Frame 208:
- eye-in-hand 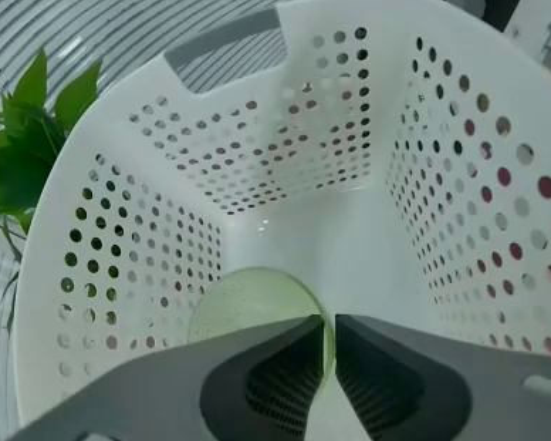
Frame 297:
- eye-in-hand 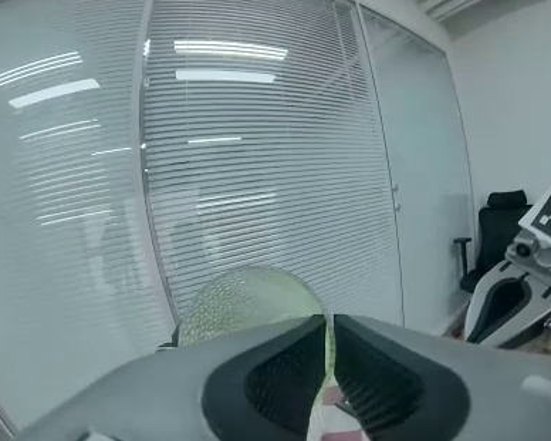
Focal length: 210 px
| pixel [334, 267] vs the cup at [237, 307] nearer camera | The cup at [237, 307]. |
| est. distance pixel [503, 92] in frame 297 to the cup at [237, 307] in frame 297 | 239 cm. |
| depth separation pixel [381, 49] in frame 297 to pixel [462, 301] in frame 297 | 34 cm. |
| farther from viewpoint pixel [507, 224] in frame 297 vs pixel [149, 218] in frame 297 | Pixel [507, 224] in frame 297. |
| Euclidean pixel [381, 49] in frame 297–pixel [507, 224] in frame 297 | 170 cm. |
